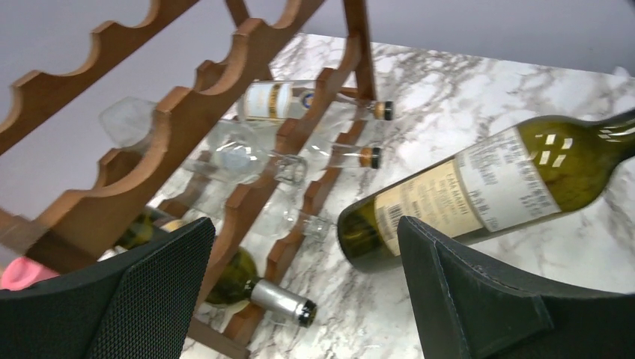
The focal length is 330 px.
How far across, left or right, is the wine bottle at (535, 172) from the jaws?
14.8 cm right

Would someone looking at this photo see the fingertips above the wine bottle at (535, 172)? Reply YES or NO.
NO

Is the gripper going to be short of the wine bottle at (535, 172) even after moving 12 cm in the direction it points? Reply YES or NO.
NO

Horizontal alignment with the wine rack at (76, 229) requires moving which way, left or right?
left

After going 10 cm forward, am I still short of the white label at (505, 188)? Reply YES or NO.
NO

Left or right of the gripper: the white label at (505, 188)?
right

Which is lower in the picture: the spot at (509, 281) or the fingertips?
the spot at (509, 281)

